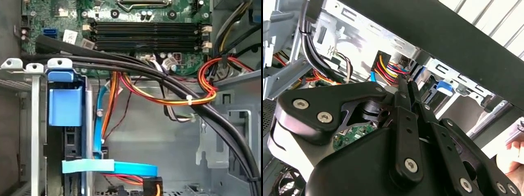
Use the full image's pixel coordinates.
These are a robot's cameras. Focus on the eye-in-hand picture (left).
estimated depth of point [122, 35] ... 31.5 centimetres
d(point [229, 12], point [200, 103]) ... 17.6 centimetres
point [235, 35] depth from viewpoint ... 34.3 centimetres
point [212, 77] depth value ... 31.4 centimetres
